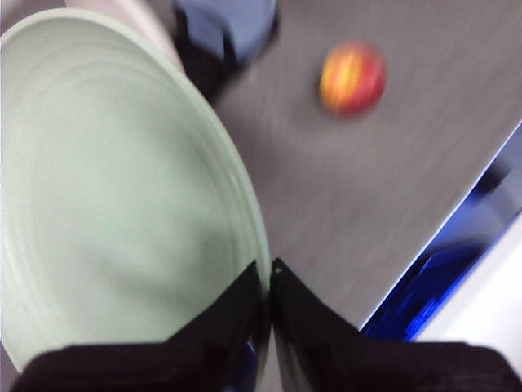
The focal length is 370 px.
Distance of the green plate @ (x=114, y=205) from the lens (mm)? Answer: 178mm
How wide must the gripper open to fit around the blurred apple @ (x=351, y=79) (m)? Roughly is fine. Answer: 0.08m
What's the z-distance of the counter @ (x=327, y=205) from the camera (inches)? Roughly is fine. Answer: 17in
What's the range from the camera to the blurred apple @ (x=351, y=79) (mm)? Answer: 436mm
